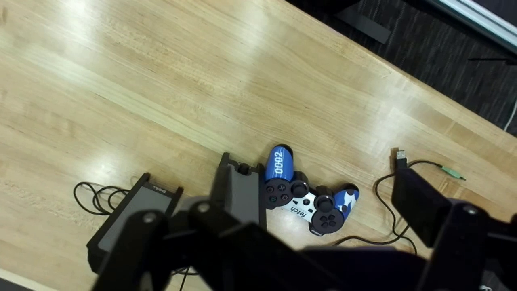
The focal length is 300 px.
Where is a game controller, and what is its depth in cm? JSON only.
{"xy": [322, 206], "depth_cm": 42.5}
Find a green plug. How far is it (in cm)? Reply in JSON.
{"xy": [449, 171], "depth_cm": 46.9}
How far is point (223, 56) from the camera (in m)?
0.421
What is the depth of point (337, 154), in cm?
46.3
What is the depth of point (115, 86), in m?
0.428
